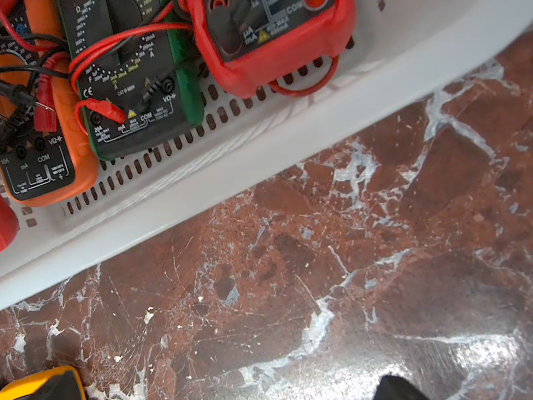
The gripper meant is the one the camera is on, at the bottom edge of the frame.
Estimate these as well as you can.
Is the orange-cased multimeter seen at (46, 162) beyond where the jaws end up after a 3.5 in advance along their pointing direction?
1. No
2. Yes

2

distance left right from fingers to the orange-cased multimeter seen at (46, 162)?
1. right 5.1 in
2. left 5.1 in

2

